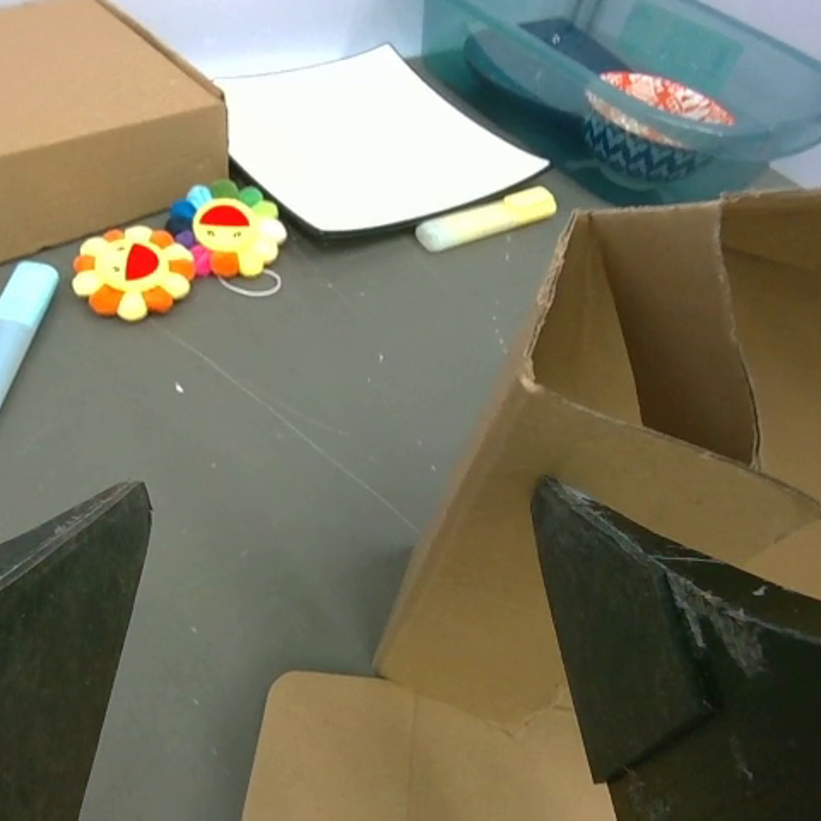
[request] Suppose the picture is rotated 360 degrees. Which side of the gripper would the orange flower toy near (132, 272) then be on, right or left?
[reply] left
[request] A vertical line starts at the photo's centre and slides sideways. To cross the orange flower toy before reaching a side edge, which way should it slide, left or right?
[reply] left
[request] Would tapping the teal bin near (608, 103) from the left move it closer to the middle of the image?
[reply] no
